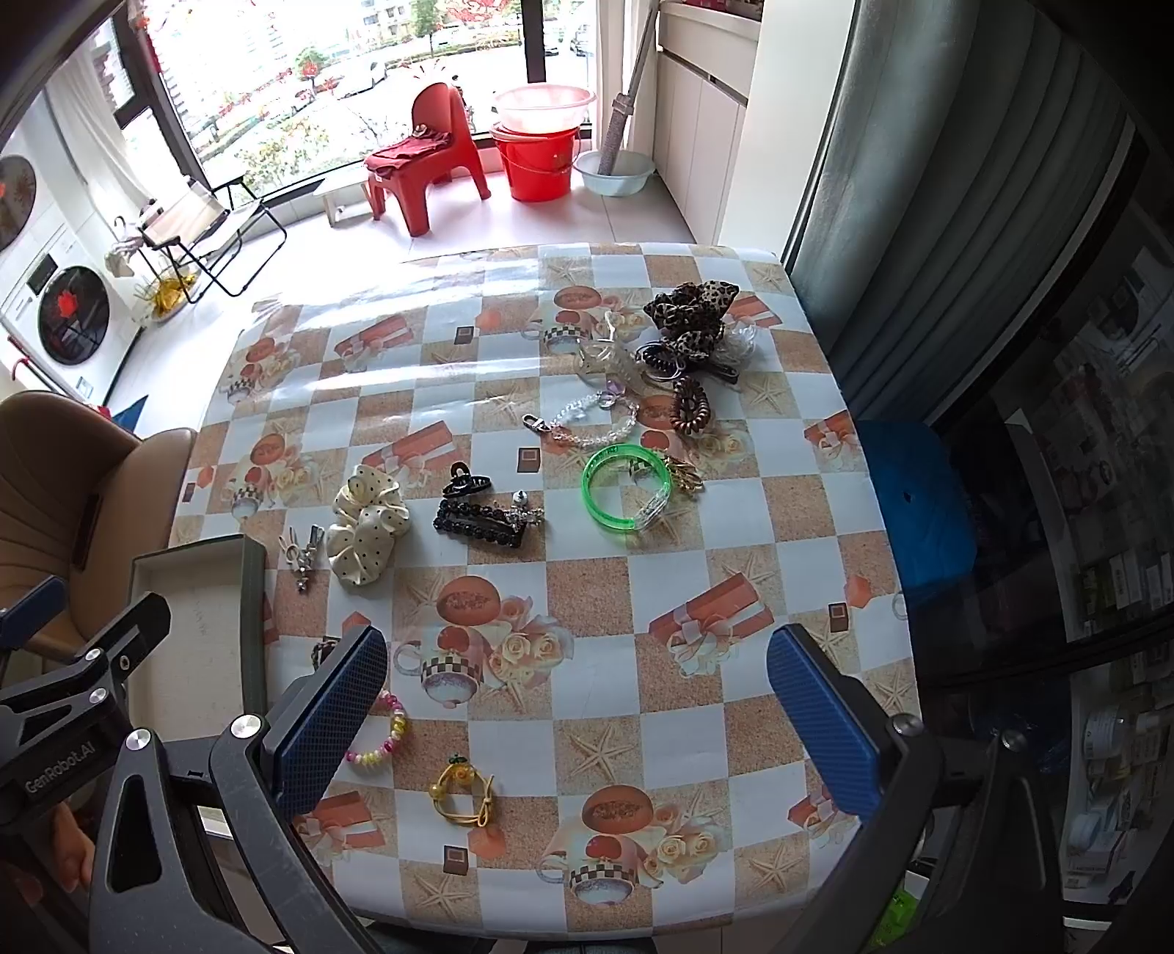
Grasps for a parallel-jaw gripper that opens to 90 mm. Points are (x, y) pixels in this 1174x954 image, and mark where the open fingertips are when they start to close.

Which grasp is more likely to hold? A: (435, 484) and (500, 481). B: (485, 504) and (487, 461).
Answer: A

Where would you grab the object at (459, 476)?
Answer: [[462, 520], [471, 450]]

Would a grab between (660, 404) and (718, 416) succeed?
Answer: Yes

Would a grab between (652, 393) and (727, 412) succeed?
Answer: Yes

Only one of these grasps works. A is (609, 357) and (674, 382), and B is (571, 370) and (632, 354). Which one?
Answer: B

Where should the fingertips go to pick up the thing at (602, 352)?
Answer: [[575, 353], [643, 370]]

